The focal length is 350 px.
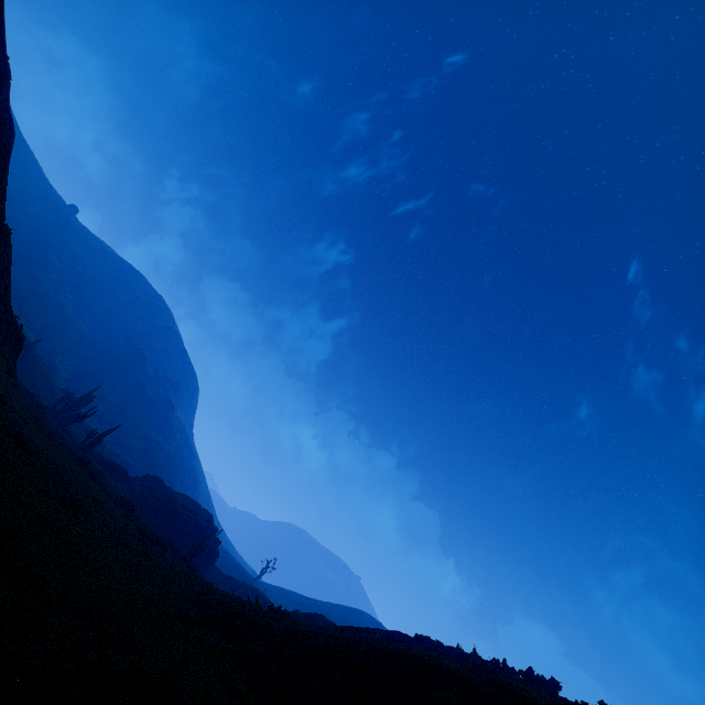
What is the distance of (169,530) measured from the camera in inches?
1572

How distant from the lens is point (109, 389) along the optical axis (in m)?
75.8

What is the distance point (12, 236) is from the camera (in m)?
78.9

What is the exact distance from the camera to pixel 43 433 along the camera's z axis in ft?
59.3

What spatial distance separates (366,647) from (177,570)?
449 inches

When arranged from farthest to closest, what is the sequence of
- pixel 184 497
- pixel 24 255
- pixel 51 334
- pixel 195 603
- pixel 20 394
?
1. pixel 24 255
2. pixel 51 334
3. pixel 184 497
4. pixel 20 394
5. pixel 195 603

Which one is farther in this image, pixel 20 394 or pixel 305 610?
pixel 305 610

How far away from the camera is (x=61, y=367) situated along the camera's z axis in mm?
68062

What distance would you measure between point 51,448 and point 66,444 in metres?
11.9

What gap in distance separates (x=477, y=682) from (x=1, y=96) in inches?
926

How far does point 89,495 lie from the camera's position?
1442 centimetres

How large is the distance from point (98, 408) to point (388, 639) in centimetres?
7729

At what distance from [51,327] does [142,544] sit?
3098 inches

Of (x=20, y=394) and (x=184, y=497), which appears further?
(x=184, y=497)

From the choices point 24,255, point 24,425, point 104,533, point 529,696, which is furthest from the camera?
point 24,255

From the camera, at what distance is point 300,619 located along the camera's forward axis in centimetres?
2509

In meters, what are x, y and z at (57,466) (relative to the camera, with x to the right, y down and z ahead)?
(-11.15, 4.32, 13.34)

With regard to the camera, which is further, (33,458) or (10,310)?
(10,310)

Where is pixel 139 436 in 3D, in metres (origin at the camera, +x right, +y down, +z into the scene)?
(-44.78, 17.71, 74.06)

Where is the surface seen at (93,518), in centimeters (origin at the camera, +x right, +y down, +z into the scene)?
(-814, 520, 1106)

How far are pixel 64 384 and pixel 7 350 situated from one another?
6128 centimetres

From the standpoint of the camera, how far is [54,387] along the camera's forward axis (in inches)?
2162

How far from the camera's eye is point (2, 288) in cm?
1686
